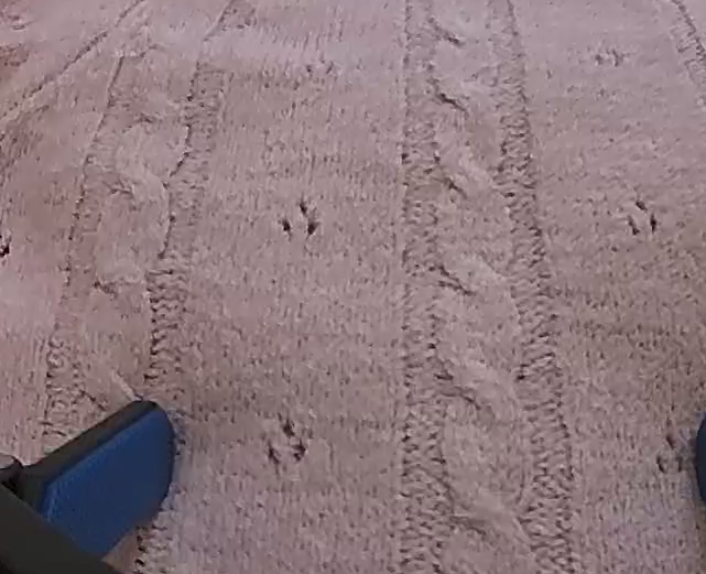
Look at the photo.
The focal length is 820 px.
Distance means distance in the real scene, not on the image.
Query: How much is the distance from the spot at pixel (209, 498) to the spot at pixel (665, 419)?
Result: 8.1 cm.
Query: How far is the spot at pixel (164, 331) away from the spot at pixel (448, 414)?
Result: 5.8 cm.
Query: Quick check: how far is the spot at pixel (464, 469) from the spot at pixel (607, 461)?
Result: 2.5 cm.
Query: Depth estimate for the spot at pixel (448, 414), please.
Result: 14.3 cm.
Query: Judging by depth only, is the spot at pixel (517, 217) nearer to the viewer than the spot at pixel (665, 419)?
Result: No.
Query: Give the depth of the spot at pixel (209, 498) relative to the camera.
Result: 14.1 cm.
